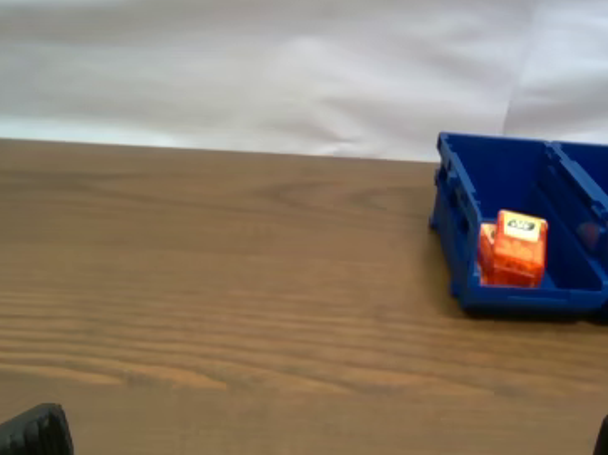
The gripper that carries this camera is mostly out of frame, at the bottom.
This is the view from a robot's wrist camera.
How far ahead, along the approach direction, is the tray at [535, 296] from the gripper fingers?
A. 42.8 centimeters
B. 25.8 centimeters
B.
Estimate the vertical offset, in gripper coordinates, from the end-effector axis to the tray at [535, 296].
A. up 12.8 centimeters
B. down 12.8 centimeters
B.
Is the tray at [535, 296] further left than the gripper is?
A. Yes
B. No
B.
